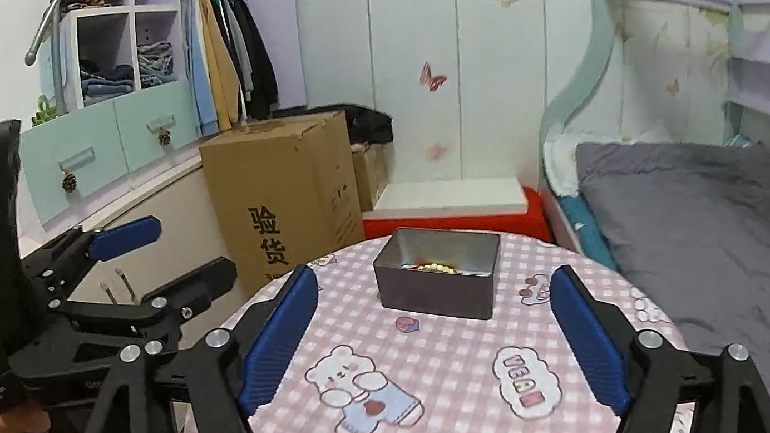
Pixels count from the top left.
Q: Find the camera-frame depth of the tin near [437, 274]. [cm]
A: 37.1 centimeters.
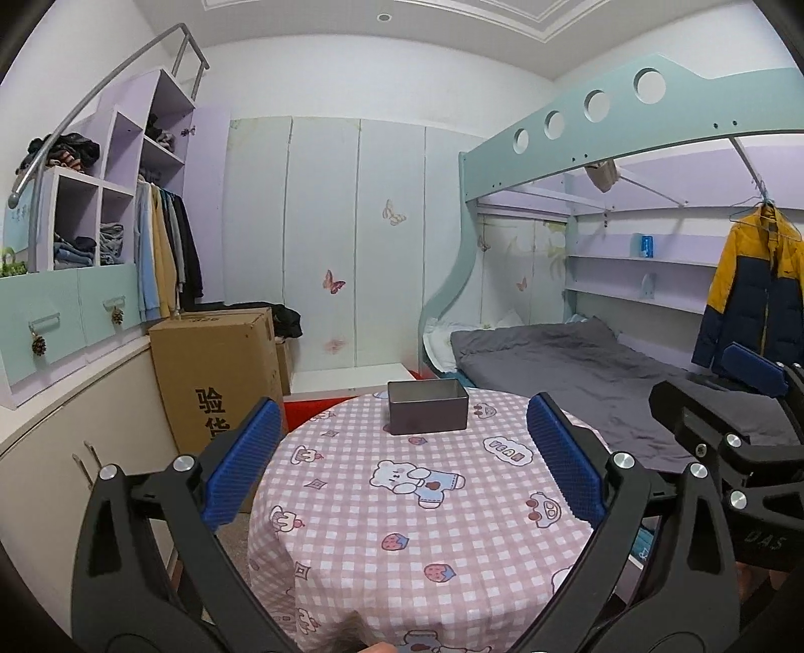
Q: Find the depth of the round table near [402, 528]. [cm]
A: 30.2 centimeters.
